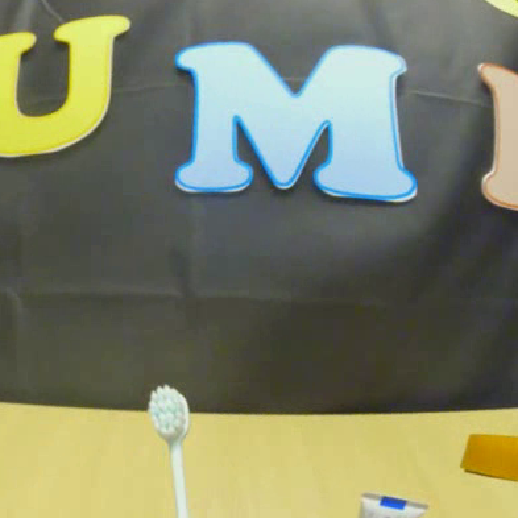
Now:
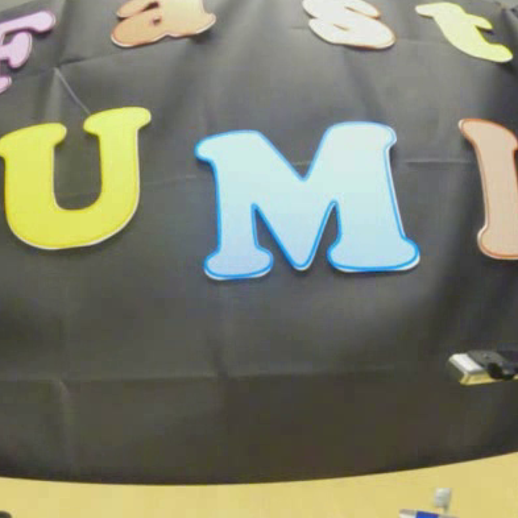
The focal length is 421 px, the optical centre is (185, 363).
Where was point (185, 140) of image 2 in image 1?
[166, 49]
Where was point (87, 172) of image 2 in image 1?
[54, 78]
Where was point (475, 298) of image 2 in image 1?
[471, 243]
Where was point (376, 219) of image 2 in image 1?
[372, 145]
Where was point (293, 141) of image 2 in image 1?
[288, 57]
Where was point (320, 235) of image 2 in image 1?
[308, 154]
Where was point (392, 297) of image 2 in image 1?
[381, 229]
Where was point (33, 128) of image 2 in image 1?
[0, 38]
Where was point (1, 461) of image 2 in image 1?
out of view
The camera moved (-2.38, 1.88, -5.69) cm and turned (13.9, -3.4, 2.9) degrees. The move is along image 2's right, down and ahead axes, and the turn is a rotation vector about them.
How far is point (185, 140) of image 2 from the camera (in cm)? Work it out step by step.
Same point in image 1: (166, 49)
Lens distortion: too large to triangulate
Estimated depth ≈ 75.0 cm
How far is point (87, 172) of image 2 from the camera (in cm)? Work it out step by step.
Same point in image 1: (54, 78)
Lens distortion: too large to triangulate
Estimated depth ≈ 76.7 cm
